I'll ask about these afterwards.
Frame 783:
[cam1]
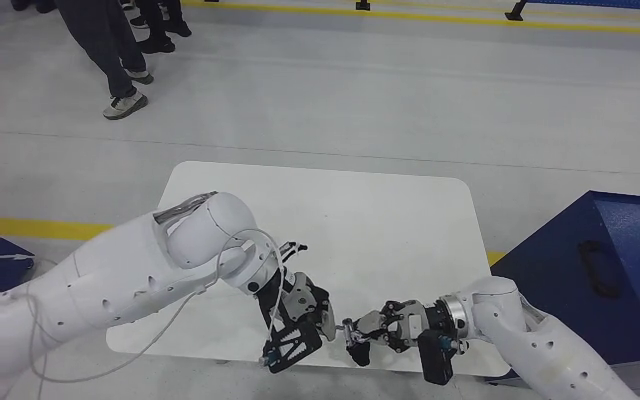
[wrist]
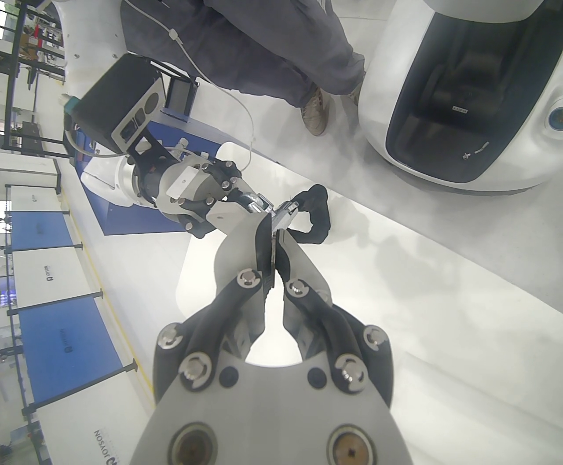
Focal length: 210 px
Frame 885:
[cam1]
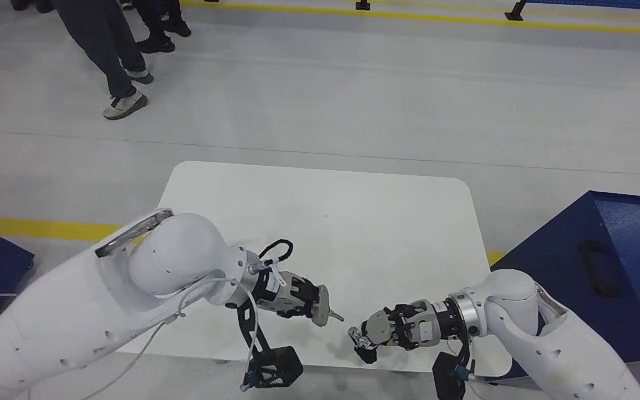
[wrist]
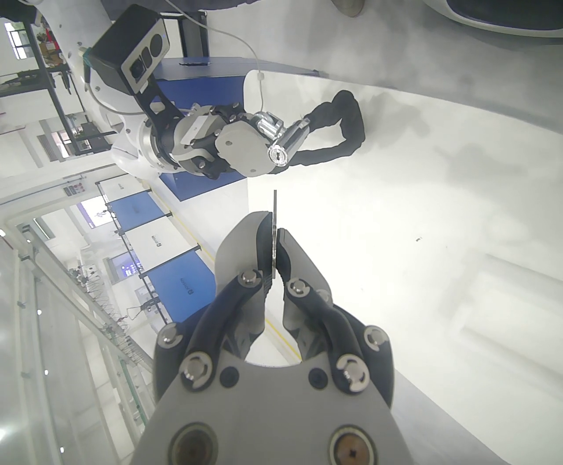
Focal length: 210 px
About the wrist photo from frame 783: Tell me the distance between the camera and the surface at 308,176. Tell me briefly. Roughly 112.6 cm from the viewpoint.
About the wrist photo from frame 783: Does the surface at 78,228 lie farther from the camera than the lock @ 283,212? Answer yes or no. yes
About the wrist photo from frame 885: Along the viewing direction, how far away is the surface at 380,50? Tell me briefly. Somewhere near 77.8 cm.
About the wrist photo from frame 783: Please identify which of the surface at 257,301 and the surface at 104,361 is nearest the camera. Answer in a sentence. The surface at 257,301 is the nearer one.
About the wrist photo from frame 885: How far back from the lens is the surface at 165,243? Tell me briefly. Close to 427.1 cm.
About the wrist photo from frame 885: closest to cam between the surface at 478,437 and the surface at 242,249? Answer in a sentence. The closer one is the surface at 242,249.
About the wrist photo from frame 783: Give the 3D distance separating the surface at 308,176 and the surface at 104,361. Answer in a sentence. I get 340.2 cm.
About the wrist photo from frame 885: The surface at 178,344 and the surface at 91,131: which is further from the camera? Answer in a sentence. The surface at 91,131 is further.
